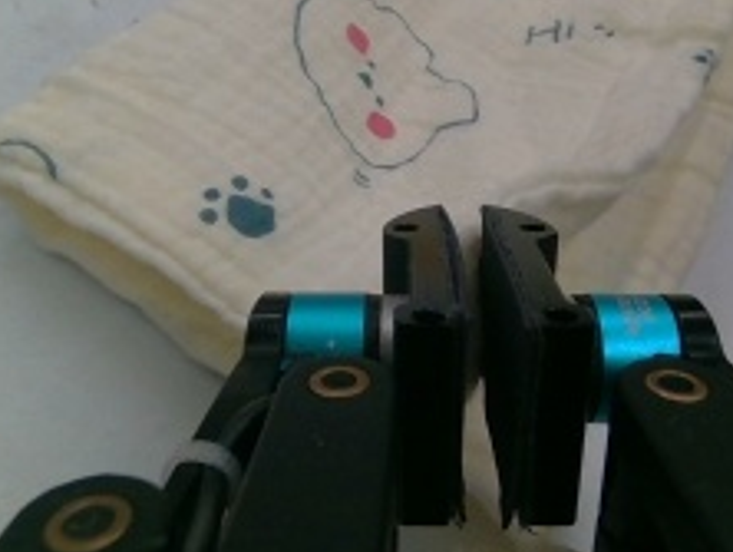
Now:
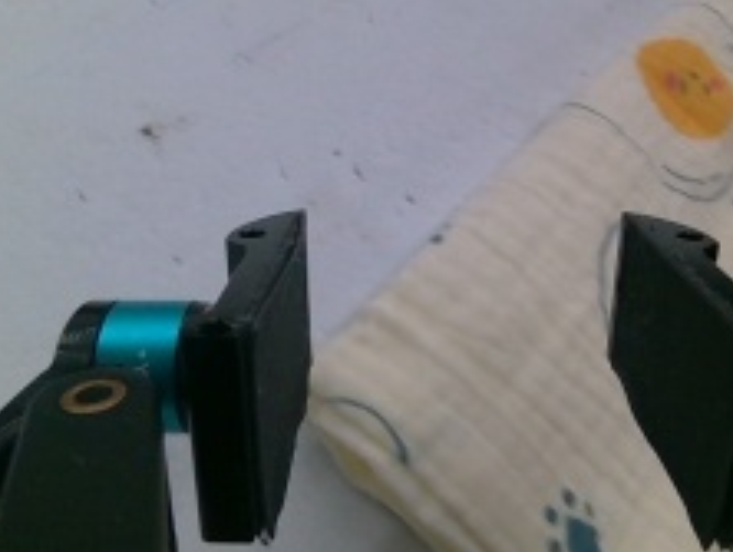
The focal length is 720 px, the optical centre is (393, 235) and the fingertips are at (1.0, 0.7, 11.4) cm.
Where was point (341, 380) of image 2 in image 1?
[6, 126]
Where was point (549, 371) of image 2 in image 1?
[231, 95]
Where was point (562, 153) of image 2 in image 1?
out of view
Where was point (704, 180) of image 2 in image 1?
out of view
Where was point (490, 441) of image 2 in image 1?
[149, 146]
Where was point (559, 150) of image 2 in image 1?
out of view
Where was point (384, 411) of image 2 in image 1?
[42, 142]
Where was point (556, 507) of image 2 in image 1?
[221, 189]
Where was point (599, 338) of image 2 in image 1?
[291, 71]
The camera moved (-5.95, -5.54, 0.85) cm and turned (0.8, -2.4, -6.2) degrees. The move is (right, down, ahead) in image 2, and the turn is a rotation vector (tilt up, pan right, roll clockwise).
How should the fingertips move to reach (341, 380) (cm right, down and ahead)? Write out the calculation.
In image 1: (6, 126)
Lens distortion: small
With the camera's turn undone = (6, 126) rotated by (-0.8, 2.4, 6.2) degrees = (58, 100)
Parallax in x = 58 − 341 = -283 px
Pixels from centre = 58 − 393 = -335 px
Depth = (focal length × move right − pixels from centre × move ahead) / parallax = (720 × (-5.95) − (-335) × 0.85) / (-283) = (-4284 − (-284.75)) / (-283) = -3999.25 / (-283) = 14.1 cm
Right of the camera = (x − centre x) × depth / focal length = (341 − 393) × 14.1 / 720 = -1.0 cm
Down from the camera = (y − centre y) × depth / focal length = (380 − 235) × 14.1 / 720 = 2.8 cm
From the fingertips = (right, down, depth) − fingertips = (-1.0, 2.8, 14.1) − (1.0, 0.7, 11.4) = (-2.0, 2.1, 2.7) cm
If I closed now, would that point be between the fingertips? no
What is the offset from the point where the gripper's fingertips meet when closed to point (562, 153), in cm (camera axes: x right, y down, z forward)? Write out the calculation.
In image 1: out of view, so can't triangulate
Depth by eye ≈ 18.7 cm
Right of the camera = (x − centre x) × depth / focal length = (562 − 393) × 18.7 / 720 = 4.4 cm
Down from the camera = (y − centre y) × depth / focal length = (153 − 235) × 18.7 / 720 = -2.1 cm
From the fingertips = (right, down, depth) − fingertips = (4.4, -2.1, 18.7) − (1.0, 0.7, 11.4) = (3.4, -2.8, 7.3) cm
If I closed now, would that point be between the fingertips? no
